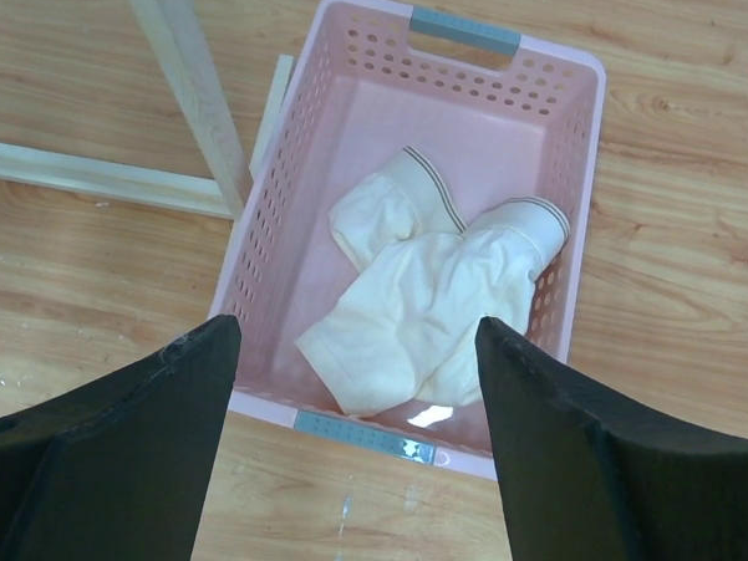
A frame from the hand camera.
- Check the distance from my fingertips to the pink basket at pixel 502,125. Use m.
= 0.347
